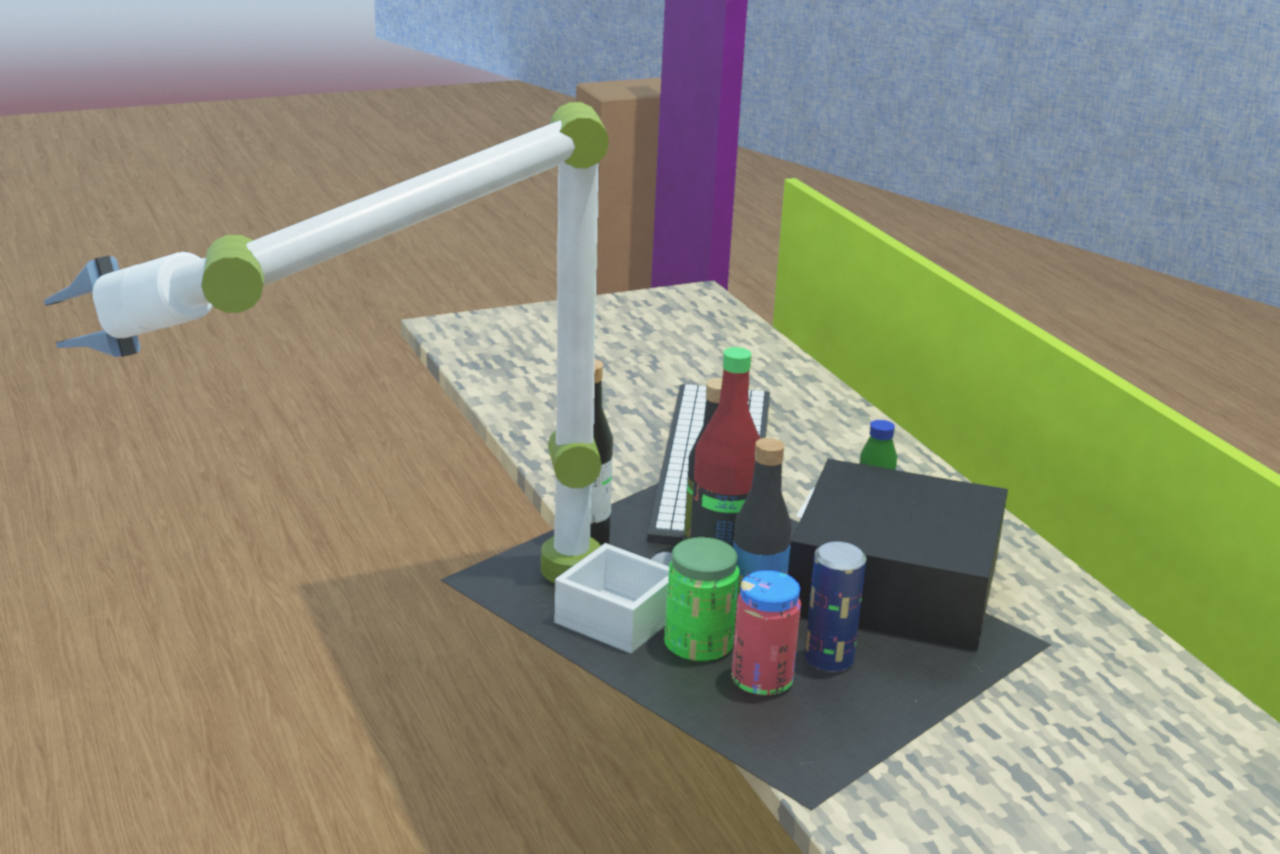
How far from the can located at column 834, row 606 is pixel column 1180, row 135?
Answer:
3.31 m
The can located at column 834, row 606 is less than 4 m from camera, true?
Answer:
yes
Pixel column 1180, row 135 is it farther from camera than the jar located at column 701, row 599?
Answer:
yes
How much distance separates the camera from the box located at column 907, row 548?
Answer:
1.80 m
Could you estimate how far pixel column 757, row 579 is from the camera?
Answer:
1.69 m
